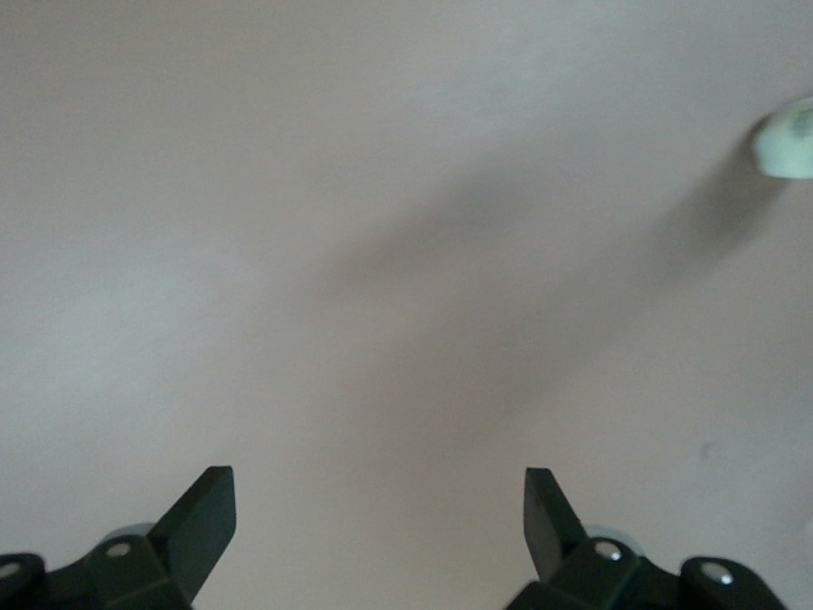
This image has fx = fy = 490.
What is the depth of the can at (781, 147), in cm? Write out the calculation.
True span ≈ 6.9 cm
Endpoints: (781, 107), (781, 178)
Span in pixels = 178 - 107 = 71 px
Distance from the camera = focal length · true span / span in pixels = 490 · 6.9 / 71 = 47.6 cm
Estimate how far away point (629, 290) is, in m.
0.481
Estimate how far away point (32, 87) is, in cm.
34.4
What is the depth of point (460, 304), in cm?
44.2
